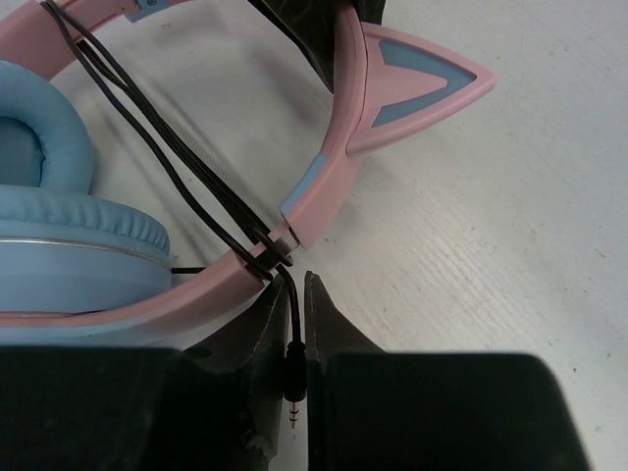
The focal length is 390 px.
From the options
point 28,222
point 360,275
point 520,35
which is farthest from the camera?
point 520,35

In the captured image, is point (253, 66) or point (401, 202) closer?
point (401, 202)

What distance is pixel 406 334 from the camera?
17.2 cm

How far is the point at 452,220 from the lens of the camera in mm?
189

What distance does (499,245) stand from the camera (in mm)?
185

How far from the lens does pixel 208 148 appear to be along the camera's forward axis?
20.0 centimetres

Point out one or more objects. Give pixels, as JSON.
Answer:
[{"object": "black cable", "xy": [164, 162]}]

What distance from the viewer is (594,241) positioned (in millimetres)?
186

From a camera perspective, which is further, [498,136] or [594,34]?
[594,34]

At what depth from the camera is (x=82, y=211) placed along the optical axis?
115 mm

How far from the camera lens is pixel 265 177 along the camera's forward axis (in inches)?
7.69

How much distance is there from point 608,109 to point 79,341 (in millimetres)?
271

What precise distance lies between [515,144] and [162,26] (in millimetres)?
212

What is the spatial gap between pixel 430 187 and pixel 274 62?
113 mm

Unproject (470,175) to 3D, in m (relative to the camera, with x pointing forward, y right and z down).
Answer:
(0.197, 0.080, -0.034)

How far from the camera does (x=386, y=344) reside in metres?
0.083

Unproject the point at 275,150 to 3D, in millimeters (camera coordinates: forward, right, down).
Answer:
(200, -20, -47)

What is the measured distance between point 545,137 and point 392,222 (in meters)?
0.098
